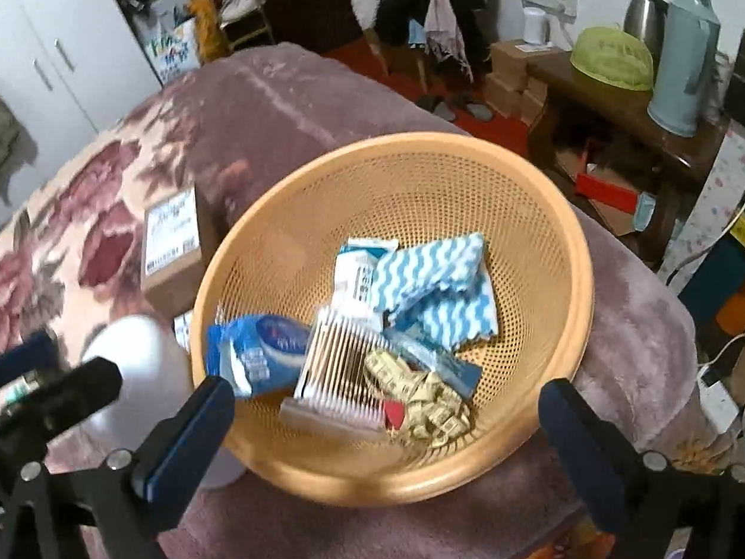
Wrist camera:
Tell me which is smaller in real life, the blue-white striped cloth at (438, 284) or the blue wrapper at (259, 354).
blue wrapper
What horizontal direction, left or right, takes the blue-white striped cloth at (438, 284) to the cardboard box at (180, 244) in this picture?
left
Which is it in the photo: is the blue wrapper to the left or to the right of the blue-white striped cloth at (438, 284)?
left
Toward the blue wrapper in the image: is the cardboard box at (180, 244) moved up or down?
down
To reach where the cardboard box at (180, 244) sits, must the blue wrapper move closer to the camera or farther from the camera?
farther
